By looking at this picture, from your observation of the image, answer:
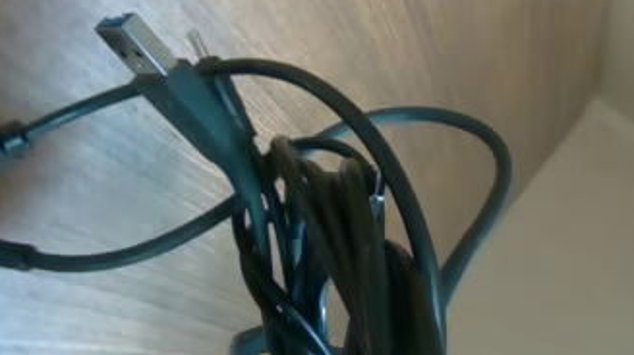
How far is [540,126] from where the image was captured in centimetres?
75.2

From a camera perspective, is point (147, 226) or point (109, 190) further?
point (147, 226)

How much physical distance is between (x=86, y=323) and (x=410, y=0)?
26.0 centimetres

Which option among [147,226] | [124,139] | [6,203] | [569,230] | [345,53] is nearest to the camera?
[6,203]

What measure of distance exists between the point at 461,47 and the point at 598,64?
1.315ft

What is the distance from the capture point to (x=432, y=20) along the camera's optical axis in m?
0.420

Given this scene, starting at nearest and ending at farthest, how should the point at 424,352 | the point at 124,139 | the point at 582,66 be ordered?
the point at 424,352, the point at 124,139, the point at 582,66

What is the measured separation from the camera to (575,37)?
64.7 centimetres

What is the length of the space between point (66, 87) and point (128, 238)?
9.8cm

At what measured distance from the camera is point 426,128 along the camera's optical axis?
51.2cm

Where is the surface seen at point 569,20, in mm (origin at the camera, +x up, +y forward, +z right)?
(158, 606, 251)

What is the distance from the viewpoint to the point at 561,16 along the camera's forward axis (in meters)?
0.582

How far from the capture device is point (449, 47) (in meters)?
0.459

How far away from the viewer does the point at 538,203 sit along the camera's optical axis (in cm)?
86.8

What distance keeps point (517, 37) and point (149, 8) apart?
366 mm

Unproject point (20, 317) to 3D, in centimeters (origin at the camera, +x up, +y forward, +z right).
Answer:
(-6.6, 31.3, -13.5)

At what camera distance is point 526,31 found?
1.793 ft

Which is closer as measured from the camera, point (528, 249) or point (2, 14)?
point (2, 14)

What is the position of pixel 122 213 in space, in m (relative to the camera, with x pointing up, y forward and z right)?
(-0.018, 0.321, -0.091)

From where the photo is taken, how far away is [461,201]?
2.256ft

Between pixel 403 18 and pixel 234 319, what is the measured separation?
242mm

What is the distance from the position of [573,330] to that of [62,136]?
0.726 meters
